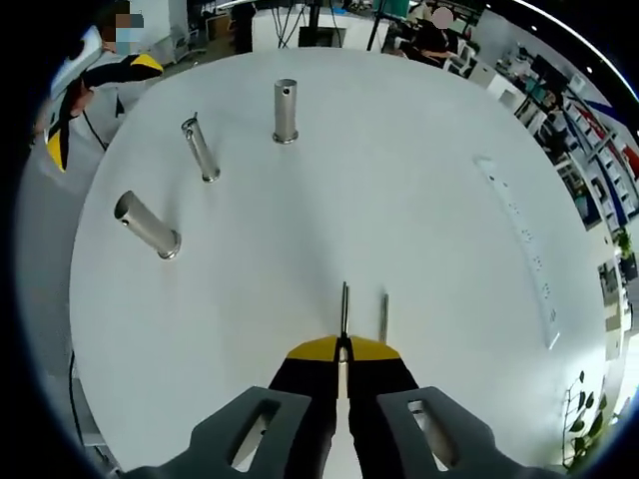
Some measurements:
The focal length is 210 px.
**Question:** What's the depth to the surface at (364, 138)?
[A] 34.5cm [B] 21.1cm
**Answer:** [B]

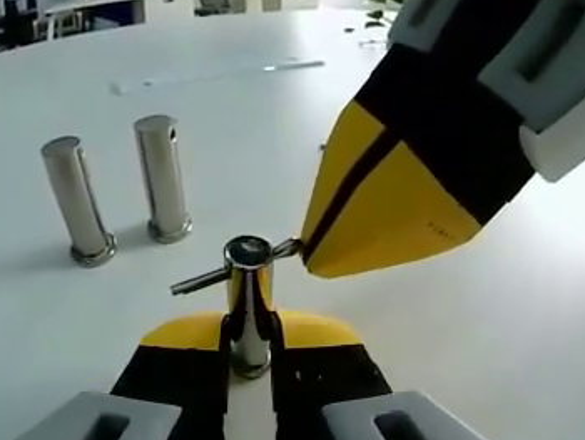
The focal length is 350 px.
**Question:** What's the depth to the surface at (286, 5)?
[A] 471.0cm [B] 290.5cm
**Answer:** [B]

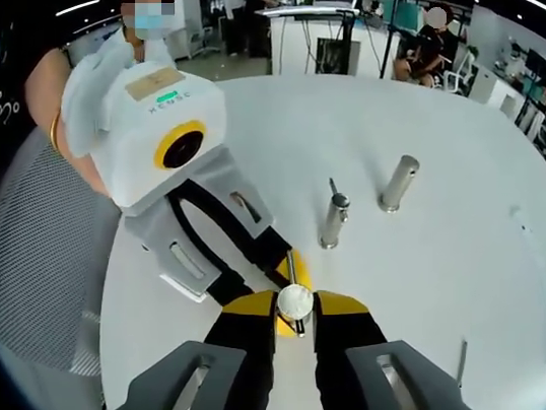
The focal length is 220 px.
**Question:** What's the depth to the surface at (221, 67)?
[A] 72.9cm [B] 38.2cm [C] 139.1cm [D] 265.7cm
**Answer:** [D]

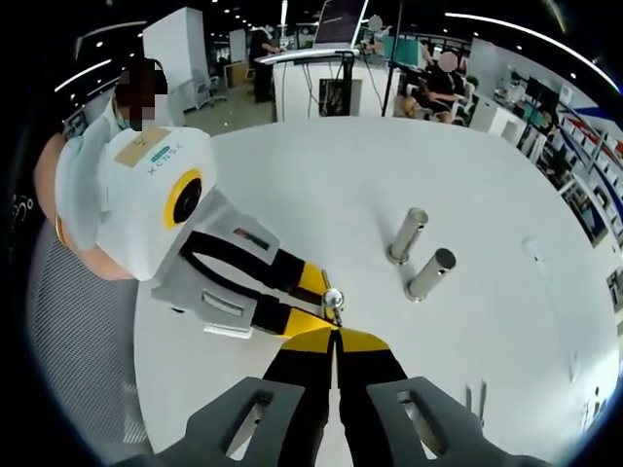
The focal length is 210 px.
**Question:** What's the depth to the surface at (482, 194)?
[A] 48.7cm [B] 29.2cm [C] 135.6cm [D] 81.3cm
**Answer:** [B]

